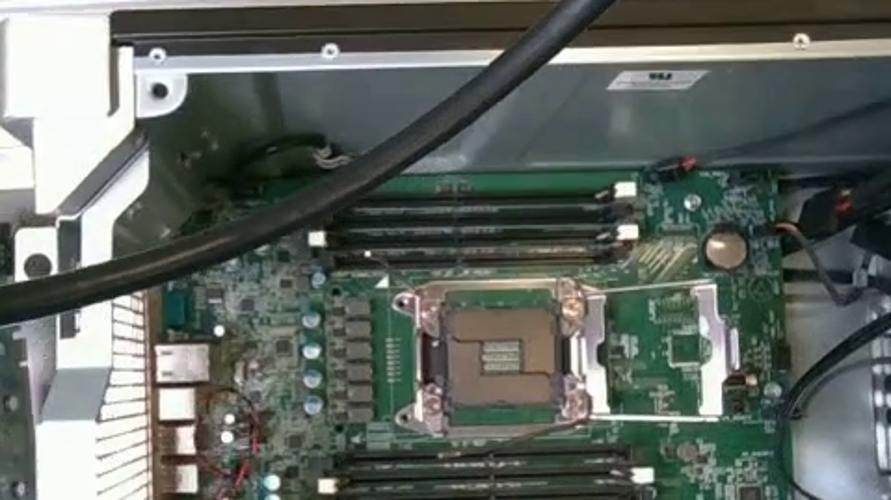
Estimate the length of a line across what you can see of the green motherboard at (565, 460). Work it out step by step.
Actual size ≈ 28.0 cm
Endpoints: (201, 478), (771, 451)
Apparent size = √((771 − 201)² + (478 − 451)²) = 571 px
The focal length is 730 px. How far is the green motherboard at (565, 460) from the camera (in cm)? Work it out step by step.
Depth = focal length × actual size ÷ apparent size = 730 × 28.0 ÷ 571 = 35.8 cm
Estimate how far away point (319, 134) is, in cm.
31.4
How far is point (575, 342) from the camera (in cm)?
35.4
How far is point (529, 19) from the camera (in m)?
0.210
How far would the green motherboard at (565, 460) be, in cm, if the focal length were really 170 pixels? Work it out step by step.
Depth = focal length × actual size ÷ apparent size = 170 × 28.0 ÷ 571 = 8.3 cm
